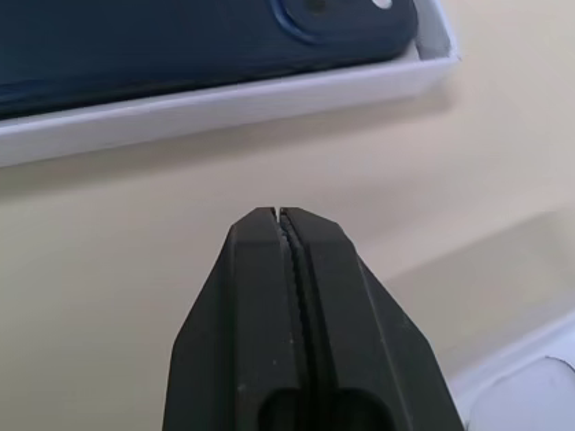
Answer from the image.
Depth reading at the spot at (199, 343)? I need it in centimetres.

6.7 centimeters

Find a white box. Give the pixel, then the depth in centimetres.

(115, 114), 11.6 centimeters

